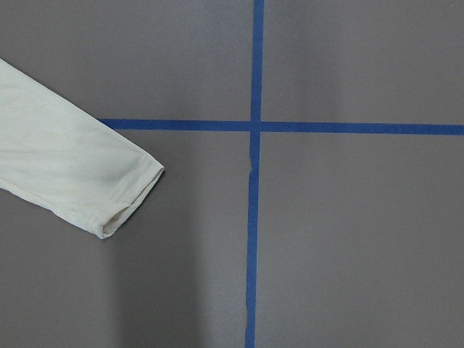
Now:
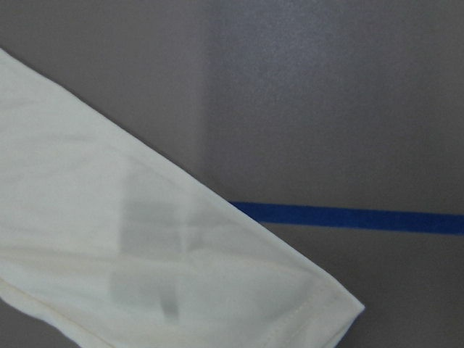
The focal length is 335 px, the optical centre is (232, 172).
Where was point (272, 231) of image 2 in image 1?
[119, 133]
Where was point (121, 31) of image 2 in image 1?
[30, 22]
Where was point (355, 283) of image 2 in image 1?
[162, 157]
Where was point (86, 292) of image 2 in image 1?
[21, 170]
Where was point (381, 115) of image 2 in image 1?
[174, 70]
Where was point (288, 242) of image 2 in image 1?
[128, 139]
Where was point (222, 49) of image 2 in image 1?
[88, 33]
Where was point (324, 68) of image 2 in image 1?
[145, 44]
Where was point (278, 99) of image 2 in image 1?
[120, 62]
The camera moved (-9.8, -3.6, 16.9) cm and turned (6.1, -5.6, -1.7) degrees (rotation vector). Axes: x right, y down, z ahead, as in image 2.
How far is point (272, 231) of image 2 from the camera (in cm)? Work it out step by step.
Match in image 1: (119, 133)
Lens distortion: small
With the camera's turn undone = (119, 133) rotated by (-6.1, 5.6, 1.7) degrees = (156, 167)
Parallax in x = 156 - 272 = -116 px
Pixels from centre = 156 - 232 = -76 px
Depth = (focal length * move right - pixels from centre * move ahead) / parallax = (335 * (-9.8) - (-76) * 16.9) / (-116) = (-3283 - (-1284.4)) / (-116) = -1998.6 / (-116) = 17.2 cm
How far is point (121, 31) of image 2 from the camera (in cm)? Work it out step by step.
Match in image 1: (30, 22)
Lens distortion: small
With the camera's turn undone = (30, 22) rotated by (-6.1, 5.6, 1.7) degrees = (83, 64)
Parallax in x = 83 - 121 = -38 px
Pixels from centre = 83 - 232 = -149 px
Depth = (focal length * move right - pixels from centre * move ahead) / parallax = (335 * (-9.8) - (-149) * 16.9) / (-38) = (-3283 - (-2518.1)) / (-38) = -764.9 / (-38) = 20.1 cm
